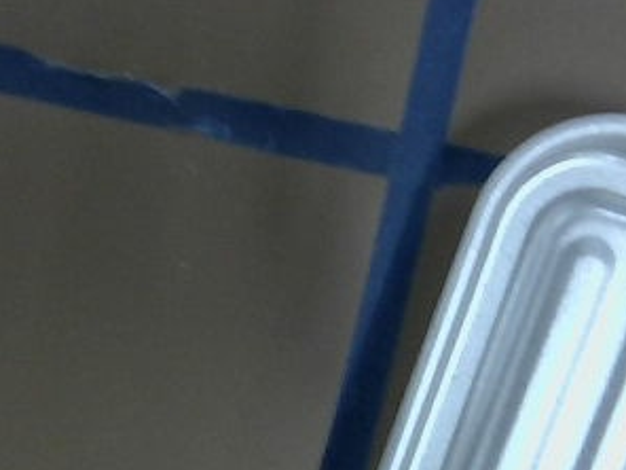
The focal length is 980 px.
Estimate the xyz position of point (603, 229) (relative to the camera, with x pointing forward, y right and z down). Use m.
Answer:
(0.215, 0.063, -0.001)

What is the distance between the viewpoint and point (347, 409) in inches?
8.65

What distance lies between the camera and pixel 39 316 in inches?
8.49

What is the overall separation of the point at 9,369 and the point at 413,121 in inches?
4.10

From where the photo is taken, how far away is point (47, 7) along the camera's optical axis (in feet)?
0.686

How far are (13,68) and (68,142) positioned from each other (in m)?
0.019

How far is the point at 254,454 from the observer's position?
22.0 cm

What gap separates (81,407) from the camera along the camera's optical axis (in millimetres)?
218

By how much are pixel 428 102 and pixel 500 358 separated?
5.8 cm

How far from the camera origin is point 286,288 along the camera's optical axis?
0.711ft

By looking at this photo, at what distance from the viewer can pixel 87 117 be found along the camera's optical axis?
21.2 centimetres

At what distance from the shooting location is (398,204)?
0.709ft

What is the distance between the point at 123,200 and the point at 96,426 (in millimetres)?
51

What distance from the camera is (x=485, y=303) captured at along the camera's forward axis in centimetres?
21.5

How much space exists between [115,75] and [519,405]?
4.49 inches

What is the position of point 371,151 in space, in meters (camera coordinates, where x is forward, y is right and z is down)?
(0.214, 0.013, -0.018)

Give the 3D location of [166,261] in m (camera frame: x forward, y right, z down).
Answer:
(0.215, -0.032, 0.006)

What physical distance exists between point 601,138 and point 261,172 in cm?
7.3
